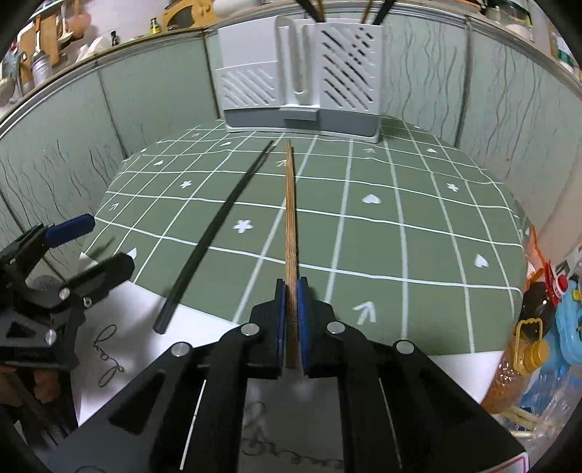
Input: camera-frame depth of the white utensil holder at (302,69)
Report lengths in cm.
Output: 23.3 cm.
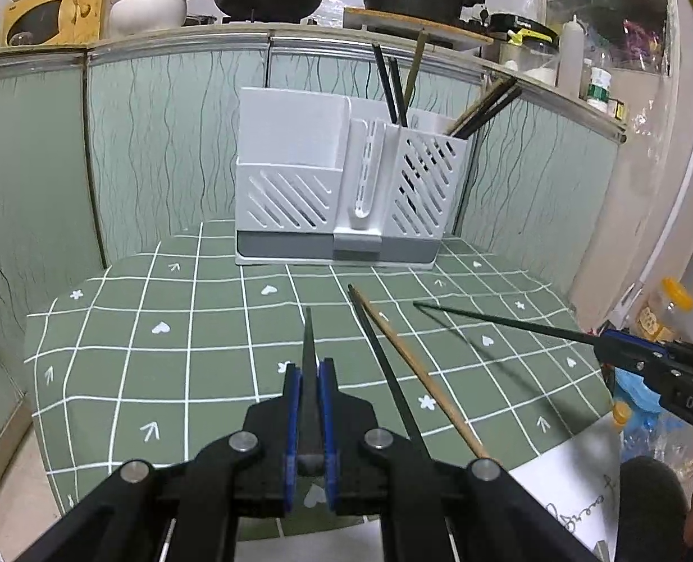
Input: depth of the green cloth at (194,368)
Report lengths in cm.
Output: 22.9 cm.
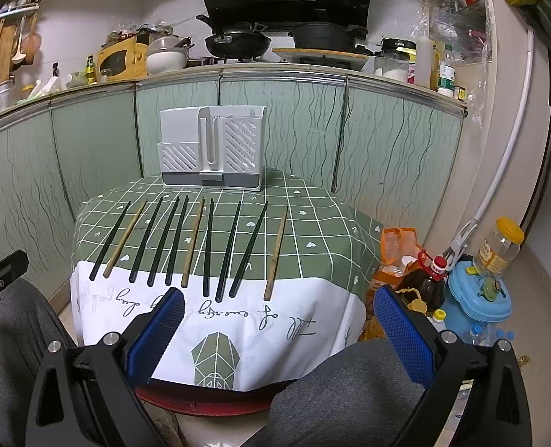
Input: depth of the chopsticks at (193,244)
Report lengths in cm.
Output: 34.2 cm.
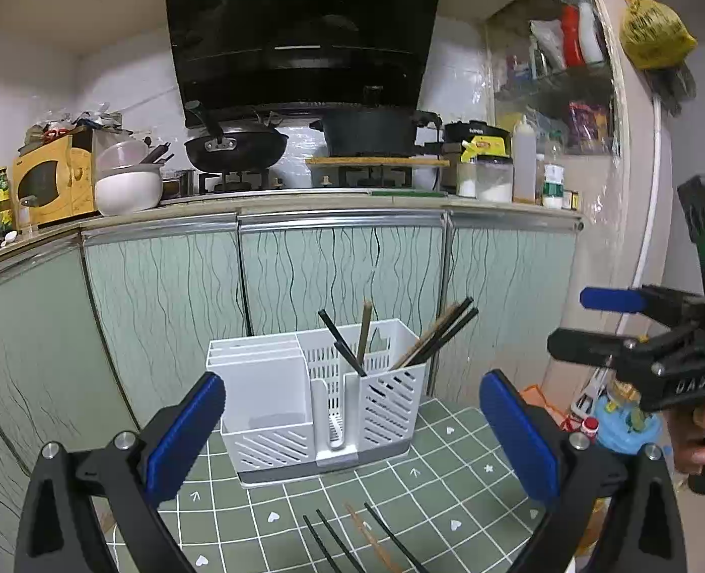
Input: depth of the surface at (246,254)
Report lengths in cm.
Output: 63.2 cm.
